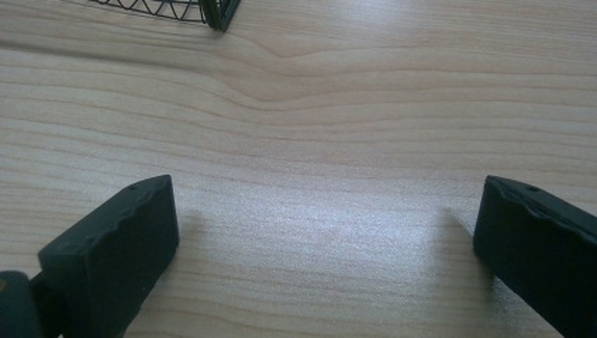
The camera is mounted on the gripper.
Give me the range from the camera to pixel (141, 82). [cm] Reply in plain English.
Roughly 12.8 centimeters from the viewpoint.
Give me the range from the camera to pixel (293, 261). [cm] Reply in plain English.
Roughly 9.7 centimeters from the viewpoint.
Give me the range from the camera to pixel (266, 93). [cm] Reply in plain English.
Roughly 12.5 centimeters from the viewpoint.
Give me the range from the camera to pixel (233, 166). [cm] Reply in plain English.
Roughly 11.1 centimeters from the viewpoint.
